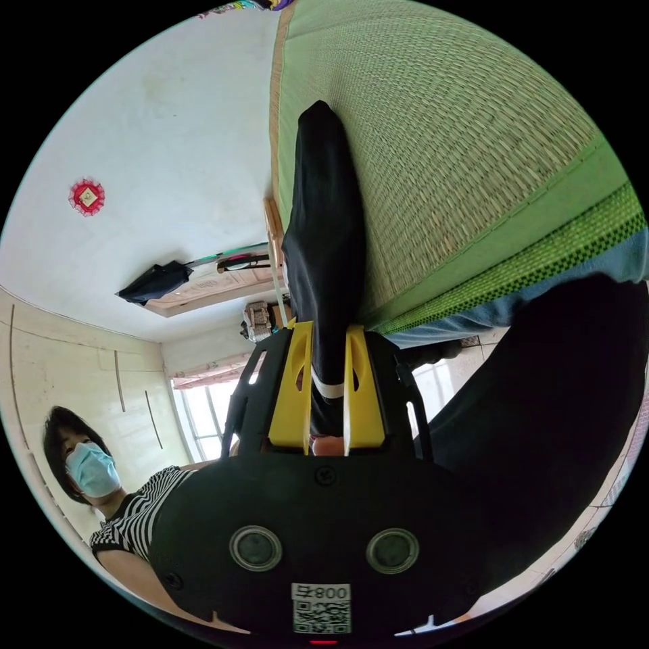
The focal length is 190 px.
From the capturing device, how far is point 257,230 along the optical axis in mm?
1381

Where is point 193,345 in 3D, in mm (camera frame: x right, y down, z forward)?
(-2794, 293, 3414)

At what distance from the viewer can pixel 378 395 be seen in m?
0.075

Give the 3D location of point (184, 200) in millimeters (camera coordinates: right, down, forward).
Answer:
(-890, -817, 818)

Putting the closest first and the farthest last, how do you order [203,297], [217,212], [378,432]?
[378,432] → [217,212] → [203,297]

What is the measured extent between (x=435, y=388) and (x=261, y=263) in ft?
5.734

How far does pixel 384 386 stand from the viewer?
0.078 metres

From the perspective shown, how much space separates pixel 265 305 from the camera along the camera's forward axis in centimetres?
286.8

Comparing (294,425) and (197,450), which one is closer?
(294,425)

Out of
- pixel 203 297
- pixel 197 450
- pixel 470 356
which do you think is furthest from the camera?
pixel 197 450

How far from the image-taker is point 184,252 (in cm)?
128.2

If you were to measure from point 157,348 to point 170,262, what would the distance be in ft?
10.083

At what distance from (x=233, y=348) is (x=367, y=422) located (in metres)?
3.951

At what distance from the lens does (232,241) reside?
1.402 meters

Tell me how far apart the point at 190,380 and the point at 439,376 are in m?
4.281

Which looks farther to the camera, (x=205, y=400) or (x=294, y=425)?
(x=205, y=400)

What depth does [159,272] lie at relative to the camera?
1302 mm

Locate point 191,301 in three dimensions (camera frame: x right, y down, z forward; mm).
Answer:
(-2010, -434, 2391)

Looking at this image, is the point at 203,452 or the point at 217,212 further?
the point at 203,452

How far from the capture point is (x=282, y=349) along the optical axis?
0.095m

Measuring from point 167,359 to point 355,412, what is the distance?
189.12 inches

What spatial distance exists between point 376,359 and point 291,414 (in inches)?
1.87

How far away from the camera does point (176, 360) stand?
3.329 metres
